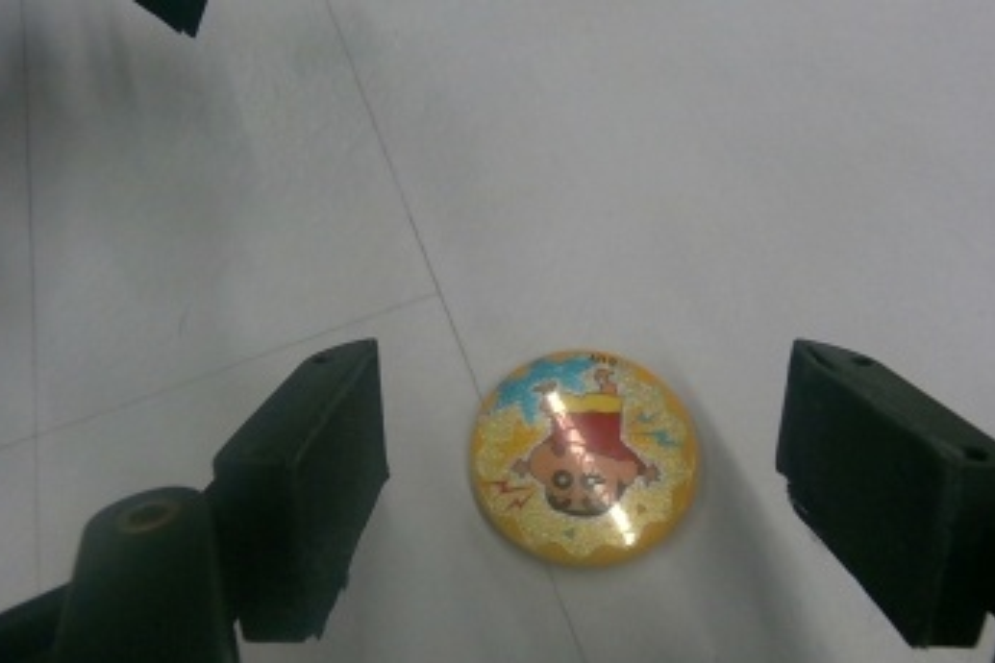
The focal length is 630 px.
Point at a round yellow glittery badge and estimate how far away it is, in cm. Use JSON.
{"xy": [584, 439], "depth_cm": 12.0}
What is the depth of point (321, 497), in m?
0.072
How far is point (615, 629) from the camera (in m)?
0.111
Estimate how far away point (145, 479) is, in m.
0.127
